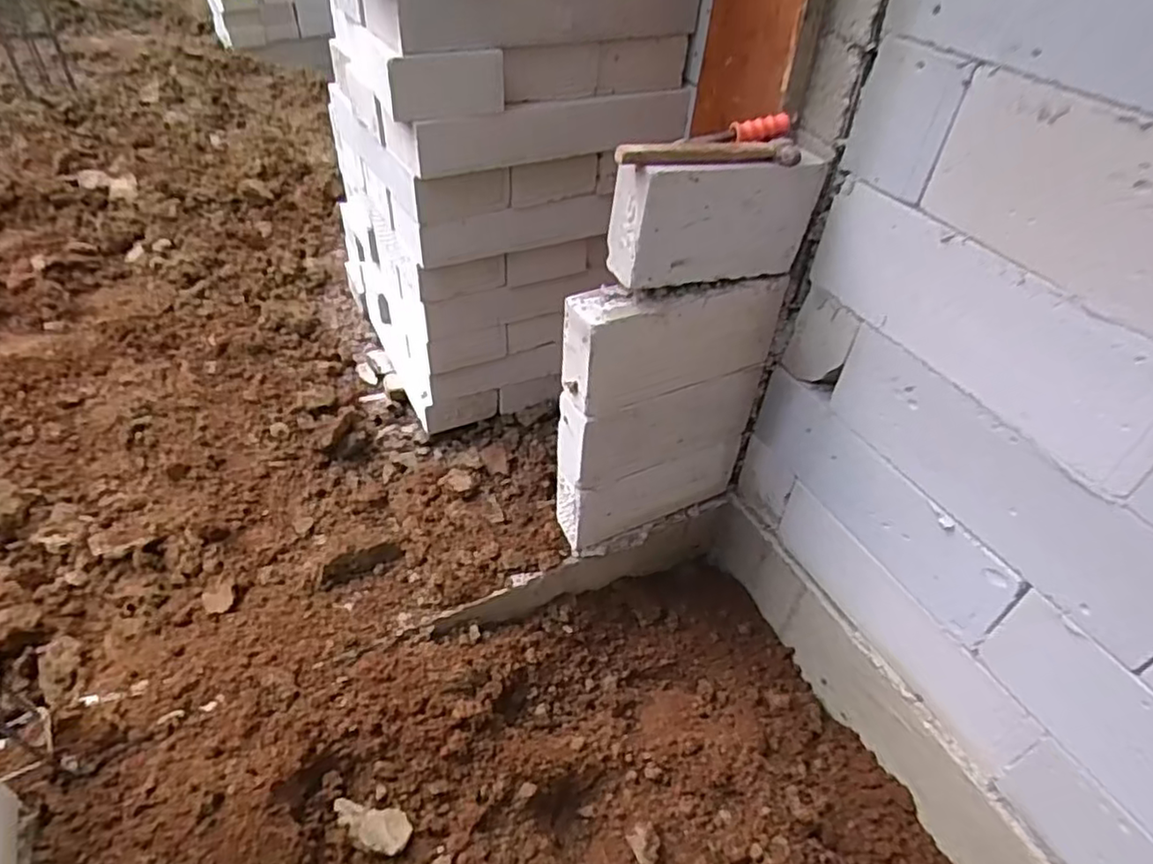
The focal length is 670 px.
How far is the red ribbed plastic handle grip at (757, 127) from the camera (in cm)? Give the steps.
Edge pixels: (732, 135), (791, 122)
Actual span ≈ 9.1 cm
Apparent span = sqrt((791 - 732)^2 + (135 - 122)^2) = 60 px
Depth = focal length * actual span / apparent span = 670 * 9.1 / 60 = 101.6 cm
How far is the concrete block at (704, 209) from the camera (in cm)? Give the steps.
Edge pixels: (610, 217), (811, 217)
Actual span ≈ 31.8 cm
Apparent span = 811 - 610 = 201 px
Depth = focal length * actual span / apparent span = 670 * 31.8 / 201 = 106.0 cm
